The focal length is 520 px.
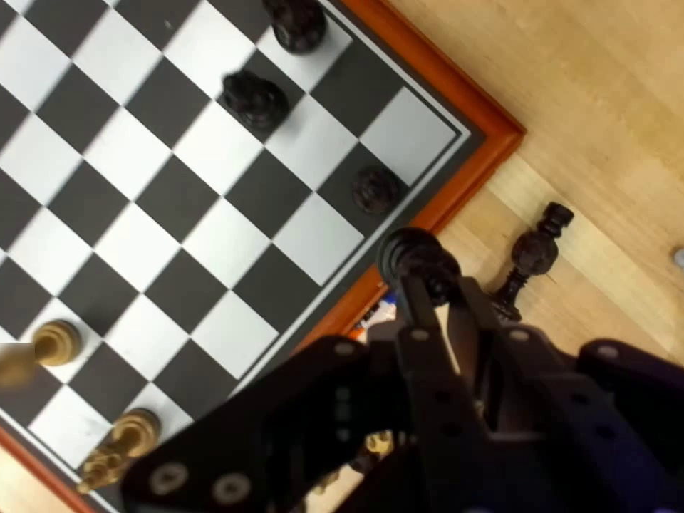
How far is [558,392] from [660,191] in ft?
0.898

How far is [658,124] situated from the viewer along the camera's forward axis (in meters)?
0.311

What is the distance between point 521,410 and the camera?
0.355ft

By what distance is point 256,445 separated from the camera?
8.9cm

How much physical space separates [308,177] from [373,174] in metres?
0.039

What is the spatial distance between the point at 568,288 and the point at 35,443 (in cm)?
35.5

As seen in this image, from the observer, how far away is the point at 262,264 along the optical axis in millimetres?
317

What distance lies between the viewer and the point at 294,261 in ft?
1.033

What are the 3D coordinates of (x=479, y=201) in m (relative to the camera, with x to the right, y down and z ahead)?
(0.085, -0.034, 0.324)

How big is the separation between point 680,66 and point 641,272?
0.124m

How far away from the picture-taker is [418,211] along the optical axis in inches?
12.08

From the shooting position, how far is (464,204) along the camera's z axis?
309 mm

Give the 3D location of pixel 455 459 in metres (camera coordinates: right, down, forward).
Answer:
(0.017, 0.030, 0.078)

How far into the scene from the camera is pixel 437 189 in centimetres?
30.4

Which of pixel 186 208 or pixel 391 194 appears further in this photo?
pixel 186 208

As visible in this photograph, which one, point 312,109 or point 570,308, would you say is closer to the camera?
point 312,109

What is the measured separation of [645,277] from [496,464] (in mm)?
297

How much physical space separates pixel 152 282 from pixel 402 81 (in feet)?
0.629

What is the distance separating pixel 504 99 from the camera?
315 mm

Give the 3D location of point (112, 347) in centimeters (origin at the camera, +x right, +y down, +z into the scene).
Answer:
(-14.4, 5.7, 32.9)

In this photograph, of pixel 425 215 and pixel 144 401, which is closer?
pixel 425 215
